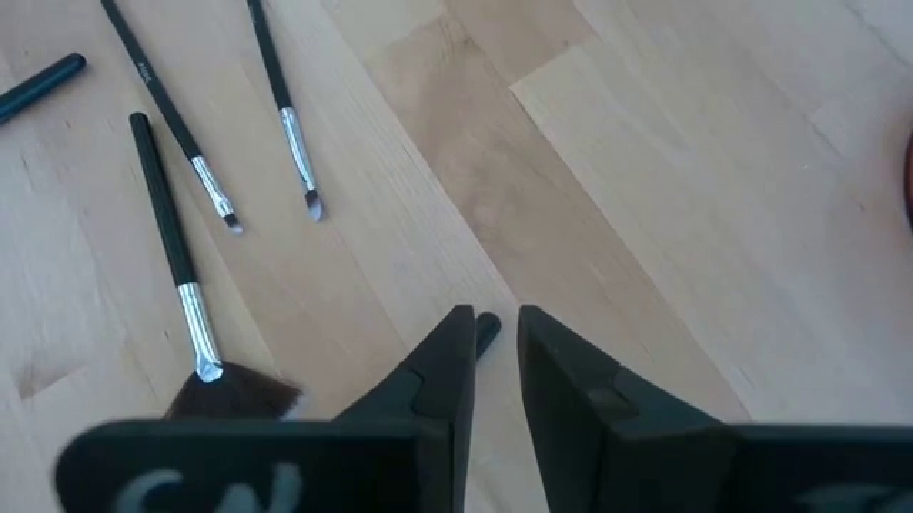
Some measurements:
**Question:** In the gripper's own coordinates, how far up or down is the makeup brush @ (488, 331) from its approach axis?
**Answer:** down: 1.2 in

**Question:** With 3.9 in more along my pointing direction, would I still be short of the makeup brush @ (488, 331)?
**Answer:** nope

